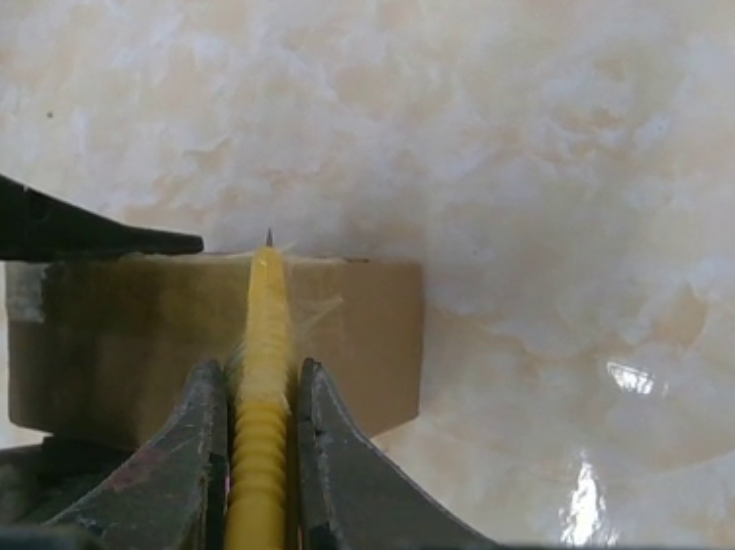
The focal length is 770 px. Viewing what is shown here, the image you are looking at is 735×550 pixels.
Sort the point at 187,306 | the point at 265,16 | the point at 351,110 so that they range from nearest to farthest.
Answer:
1. the point at 187,306
2. the point at 351,110
3. the point at 265,16

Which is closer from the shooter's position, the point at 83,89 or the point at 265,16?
the point at 265,16

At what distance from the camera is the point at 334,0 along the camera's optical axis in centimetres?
34.0

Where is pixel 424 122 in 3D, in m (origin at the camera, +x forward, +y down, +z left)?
(0.313, -0.062, -0.022)

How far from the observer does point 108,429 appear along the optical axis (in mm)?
234

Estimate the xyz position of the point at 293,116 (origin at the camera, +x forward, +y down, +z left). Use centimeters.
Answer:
(34.2, -7.1, 3.4)

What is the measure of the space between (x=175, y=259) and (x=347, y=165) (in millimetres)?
120

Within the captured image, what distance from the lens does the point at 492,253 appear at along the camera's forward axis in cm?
29.4

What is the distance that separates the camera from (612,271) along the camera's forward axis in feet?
0.899

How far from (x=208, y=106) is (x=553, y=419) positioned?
0.212 m

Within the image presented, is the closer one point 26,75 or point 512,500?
point 512,500

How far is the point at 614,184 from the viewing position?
27.8 centimetres

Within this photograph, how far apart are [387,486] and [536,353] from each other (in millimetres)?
201

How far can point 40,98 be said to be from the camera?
0.421m

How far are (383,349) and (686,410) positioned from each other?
0.100 metres

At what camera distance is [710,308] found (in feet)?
0.850

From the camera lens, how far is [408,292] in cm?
29.0

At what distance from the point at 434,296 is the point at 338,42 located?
4.79 inches

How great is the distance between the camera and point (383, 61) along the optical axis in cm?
32.5

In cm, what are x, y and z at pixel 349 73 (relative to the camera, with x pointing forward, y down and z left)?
(33.2, -8.7, 0.8)

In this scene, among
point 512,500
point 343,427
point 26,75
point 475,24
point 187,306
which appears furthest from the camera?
point 26,75

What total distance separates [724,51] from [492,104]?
7.9 centimetres

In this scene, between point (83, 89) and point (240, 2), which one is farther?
point (83, 89)
